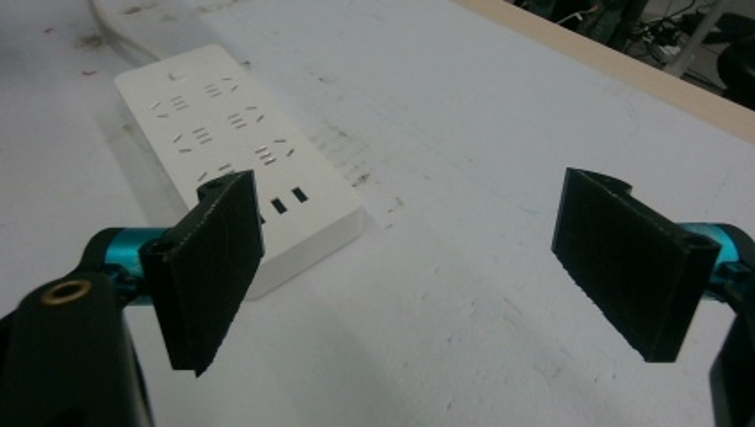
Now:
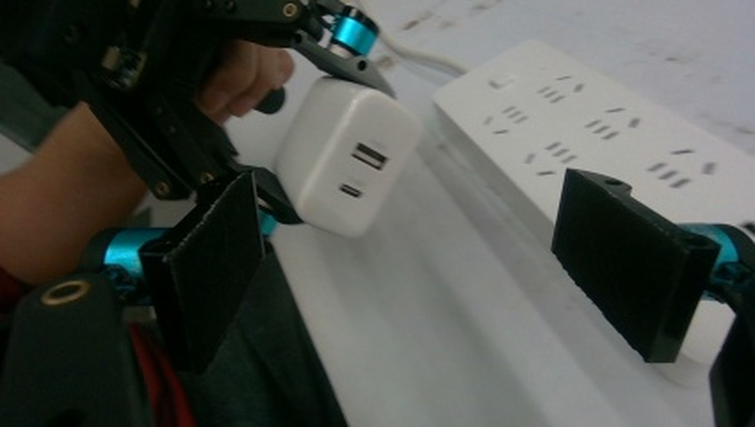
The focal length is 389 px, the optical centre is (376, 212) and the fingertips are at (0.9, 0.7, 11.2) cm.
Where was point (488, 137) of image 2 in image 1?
[151, 119]
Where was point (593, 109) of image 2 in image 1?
[238, 105]
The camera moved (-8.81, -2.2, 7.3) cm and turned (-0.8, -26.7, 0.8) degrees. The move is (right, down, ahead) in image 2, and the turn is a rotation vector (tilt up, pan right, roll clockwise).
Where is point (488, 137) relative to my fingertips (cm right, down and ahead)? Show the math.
Match in image 1: (151, 119)
Lens distortion: small
With the camera's turn undone = (151, 119) rotated by (0.8, 26.7, -0.8) degrees = (352, 128)
Parallax in x = 352 - 488 = -136 px
Pixels from centre = 352 - 376 = -24 px
Depth = (focal length * move right - pixels from centre * move ahead) / parallax = (389 * (-8.81) - (-24) * 7.3) / (-136) = (-3427.09 - (-175.2)) / (-136) = -3251.89 / (-136) = 23.9 cm
Right of the camera = (x - centre x) * depth / focal length = (488 - 376) * 23.9 / 389 = 6.9 cm
Down from the camera = (y - centre y) * depth / focal length = (137 - 212) * 23.9 / 389 = -4.6 cm
Offset = (right, down, depth) - fingertips = (6.9, -4.6, 23.9) - (0.9, 0.7, 11.2) = (6.0, -5.3, 12.7) cm
If I closed now, would that point be between the fingertips? no
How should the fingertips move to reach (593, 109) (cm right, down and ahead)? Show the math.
Match in image 1: (238, 105)
Lens distortion: small
With the camera's turn undone = (238, 105) rotated by (0.8, 26.7, -0.8) degrees = (423, 105)
Parallax in x = 423 - 593 = -170 px
Pixels from centre = 423 - 376 = 47 px
Depth = (focal length * move right - pixels from centre * move ahead) / parallax = (389 * (-8.81) - 47 * 7.3) / (-170) = (-3427.09 - 343.1) / (-170) = -3770.19 / (-170) = 22.2 cm
Right of the camera ≈ 12.5 cm
Down from the camera ≈ -6.0 cm
Offset = (right, down, depth) - fingertips = (12.5, -6.0, 22.2) - (0.9, 0.7, 11.2) = (11.6, -6.7, 11.0) cm
If I closed now, would that point be between the fingertips? no
